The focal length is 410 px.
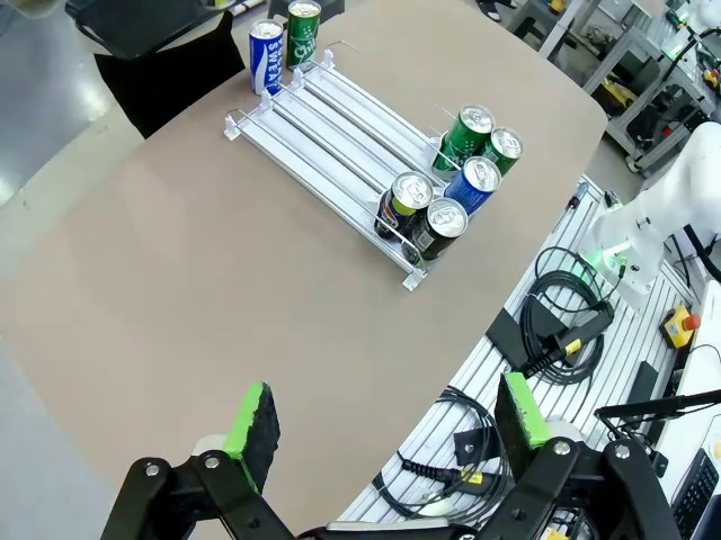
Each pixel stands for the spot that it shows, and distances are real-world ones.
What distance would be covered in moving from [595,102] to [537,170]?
0.340 m

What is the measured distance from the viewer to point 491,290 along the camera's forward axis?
59.5 cm

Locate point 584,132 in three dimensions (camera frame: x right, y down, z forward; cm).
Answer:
(48.6, -30.9, 75.6)

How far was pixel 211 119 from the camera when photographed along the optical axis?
60.1 centimetres

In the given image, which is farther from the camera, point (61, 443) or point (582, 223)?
point (61, 443)

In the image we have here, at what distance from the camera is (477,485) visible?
1.983ft

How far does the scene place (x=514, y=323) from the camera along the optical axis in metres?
0.734

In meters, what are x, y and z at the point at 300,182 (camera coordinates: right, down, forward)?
(-0.089, -0.136, 0.592)

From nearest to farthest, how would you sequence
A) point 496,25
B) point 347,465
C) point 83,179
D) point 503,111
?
point 347,465, point 503,111, point 496,25, point 83,179

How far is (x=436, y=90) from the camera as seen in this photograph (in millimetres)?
705

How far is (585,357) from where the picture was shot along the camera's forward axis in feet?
2.412

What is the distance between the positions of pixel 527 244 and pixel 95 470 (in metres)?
0.737

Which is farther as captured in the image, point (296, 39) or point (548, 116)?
point (548, 116)

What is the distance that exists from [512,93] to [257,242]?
59.4 centimetres

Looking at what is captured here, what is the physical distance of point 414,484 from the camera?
2.014 ft

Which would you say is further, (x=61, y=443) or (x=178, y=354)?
(x=61, y=443)

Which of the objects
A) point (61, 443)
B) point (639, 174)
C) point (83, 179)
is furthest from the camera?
point (639, 174)

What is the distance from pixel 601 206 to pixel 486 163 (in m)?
0.587

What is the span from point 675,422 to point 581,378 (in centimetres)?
28.5

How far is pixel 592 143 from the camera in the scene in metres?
0.749

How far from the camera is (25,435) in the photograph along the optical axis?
104.8 cm

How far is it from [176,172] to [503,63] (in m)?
0.702

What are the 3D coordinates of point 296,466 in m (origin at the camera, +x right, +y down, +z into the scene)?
(-0.080, 0.243, 0.474)
